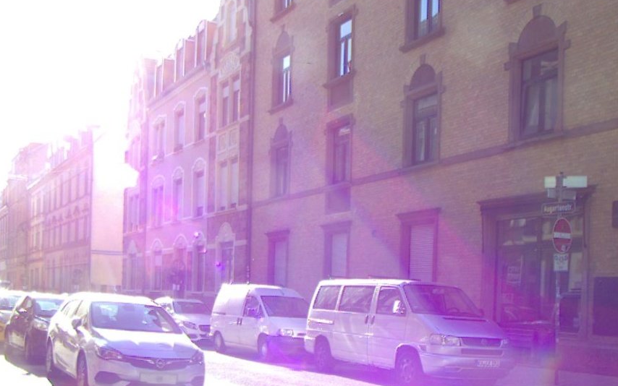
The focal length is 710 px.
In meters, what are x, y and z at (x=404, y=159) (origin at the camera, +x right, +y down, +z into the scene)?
(2.59, -0.85, 20.26)

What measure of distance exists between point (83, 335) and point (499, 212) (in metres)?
10.8

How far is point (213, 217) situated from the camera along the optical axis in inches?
1208

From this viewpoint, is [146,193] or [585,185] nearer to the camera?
[585,185]

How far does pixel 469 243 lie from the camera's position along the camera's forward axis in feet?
58.0

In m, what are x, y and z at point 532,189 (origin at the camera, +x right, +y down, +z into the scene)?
(4.74, -0.03, 15.97)

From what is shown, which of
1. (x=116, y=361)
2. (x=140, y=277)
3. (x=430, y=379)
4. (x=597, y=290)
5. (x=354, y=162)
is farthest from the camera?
(x=140, y=277)

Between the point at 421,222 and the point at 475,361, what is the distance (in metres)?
7.83

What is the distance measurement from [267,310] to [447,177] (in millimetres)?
5574

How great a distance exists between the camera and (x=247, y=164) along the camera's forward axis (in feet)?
93.2

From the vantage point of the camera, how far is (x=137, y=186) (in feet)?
132

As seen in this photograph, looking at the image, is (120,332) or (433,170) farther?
(433,170)

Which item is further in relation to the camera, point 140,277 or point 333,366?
point 140,277

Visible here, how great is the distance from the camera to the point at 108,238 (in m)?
51.4

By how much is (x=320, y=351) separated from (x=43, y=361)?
5677mm

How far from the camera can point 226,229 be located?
2948cm

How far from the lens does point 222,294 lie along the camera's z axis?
63.9ft

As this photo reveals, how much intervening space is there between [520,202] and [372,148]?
6.06 metres

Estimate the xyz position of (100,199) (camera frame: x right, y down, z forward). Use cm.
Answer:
(-1533, 37, 5128)

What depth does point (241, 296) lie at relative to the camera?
60.4ft

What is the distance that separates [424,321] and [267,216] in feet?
49.6

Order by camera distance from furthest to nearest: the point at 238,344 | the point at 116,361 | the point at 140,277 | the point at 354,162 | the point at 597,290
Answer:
the point at 140,277
the point at 354,162
the point at 238,344
the point at 597,290
the point at 116,361

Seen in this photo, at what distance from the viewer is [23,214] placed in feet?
248
